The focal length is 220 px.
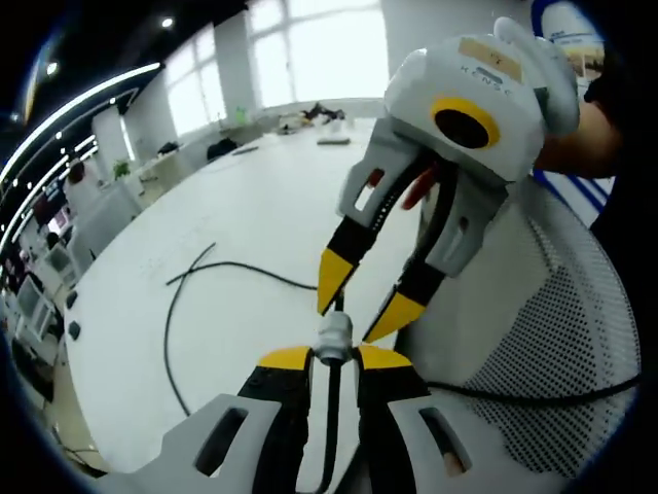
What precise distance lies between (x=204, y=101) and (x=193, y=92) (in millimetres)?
344

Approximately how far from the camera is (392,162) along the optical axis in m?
0.111

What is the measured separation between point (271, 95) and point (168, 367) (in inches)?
109.65

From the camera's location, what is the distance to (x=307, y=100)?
6.659 ft

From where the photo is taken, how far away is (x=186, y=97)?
227.8cm

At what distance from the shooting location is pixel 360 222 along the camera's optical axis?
0.123 m

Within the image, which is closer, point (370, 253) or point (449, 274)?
point (449, 274)

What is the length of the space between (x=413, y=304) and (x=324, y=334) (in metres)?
0.054

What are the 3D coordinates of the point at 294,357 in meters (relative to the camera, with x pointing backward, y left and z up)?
(-0.091, 0.018, -0.050)

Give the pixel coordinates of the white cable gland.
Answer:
(334, 338)

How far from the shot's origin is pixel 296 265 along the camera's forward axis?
39.7 cm

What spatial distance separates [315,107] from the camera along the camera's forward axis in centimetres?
151.3

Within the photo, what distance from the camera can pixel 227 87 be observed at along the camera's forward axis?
205.9 cm

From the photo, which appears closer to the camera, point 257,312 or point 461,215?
point 461,215

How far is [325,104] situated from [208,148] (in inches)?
52.60

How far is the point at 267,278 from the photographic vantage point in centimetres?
37.8

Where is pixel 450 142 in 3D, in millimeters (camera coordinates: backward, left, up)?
(-78, -52, 47)

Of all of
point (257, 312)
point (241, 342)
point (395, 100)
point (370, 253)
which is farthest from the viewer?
point (370, 253)

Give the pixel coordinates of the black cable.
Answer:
(223,265)
